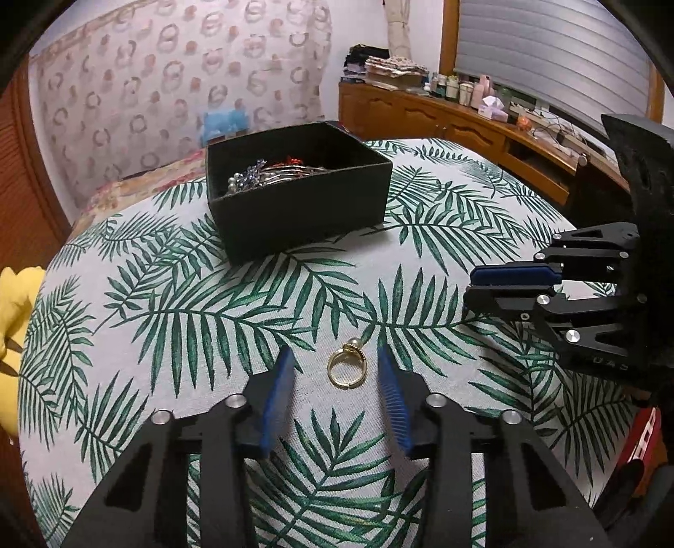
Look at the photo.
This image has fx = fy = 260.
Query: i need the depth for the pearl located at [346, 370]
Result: 13.2 centimetres.
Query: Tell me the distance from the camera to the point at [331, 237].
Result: 19.9 centimetres.
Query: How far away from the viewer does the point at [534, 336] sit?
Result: 14.4 centimetres.
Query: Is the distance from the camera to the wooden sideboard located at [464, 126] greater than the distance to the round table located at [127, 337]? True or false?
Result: True.
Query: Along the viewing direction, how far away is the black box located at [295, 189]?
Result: 15.2 centimetres.
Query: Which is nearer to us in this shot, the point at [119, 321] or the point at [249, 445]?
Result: The point at [249, 445].
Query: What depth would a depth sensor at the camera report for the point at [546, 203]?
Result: 27.0 centimetres.
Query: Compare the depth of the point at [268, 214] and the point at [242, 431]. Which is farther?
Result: The point at [268, 214].
